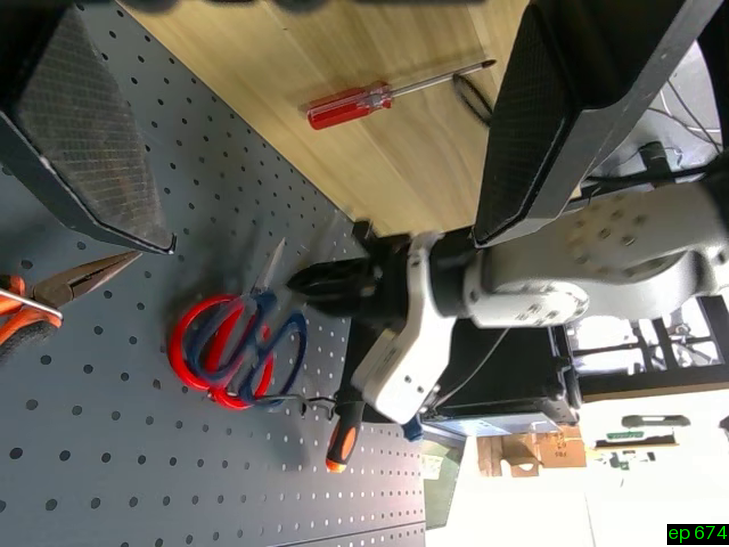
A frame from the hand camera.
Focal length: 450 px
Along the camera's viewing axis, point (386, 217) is 23.7 inches out.
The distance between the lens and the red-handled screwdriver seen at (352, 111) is 16.3 inches.
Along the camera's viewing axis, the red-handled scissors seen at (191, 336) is 12.5 inches out.
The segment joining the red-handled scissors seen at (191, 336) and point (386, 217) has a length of 13.5 inches.
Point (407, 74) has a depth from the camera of 15.6 inches.
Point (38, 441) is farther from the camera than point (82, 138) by 6.0 inches.
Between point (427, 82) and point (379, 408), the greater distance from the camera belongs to point (427, 82).
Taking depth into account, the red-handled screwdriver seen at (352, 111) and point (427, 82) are 2.9 inches apart.
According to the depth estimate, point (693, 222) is 8.4 inches from the camera.
